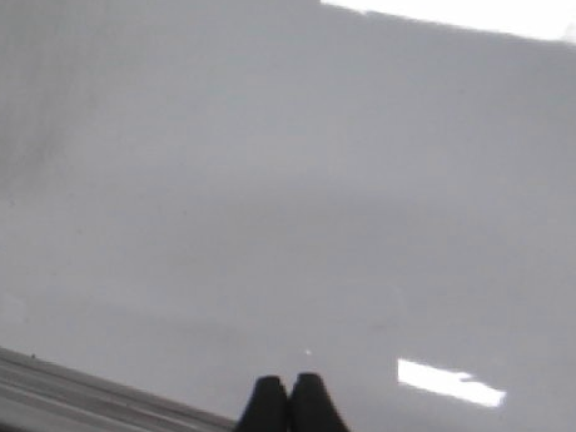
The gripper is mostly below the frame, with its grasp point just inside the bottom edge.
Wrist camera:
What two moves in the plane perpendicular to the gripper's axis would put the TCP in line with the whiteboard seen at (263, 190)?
left 0.7 cm, then up 2.9 cm
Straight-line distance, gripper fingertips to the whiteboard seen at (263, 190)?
6.7 cm
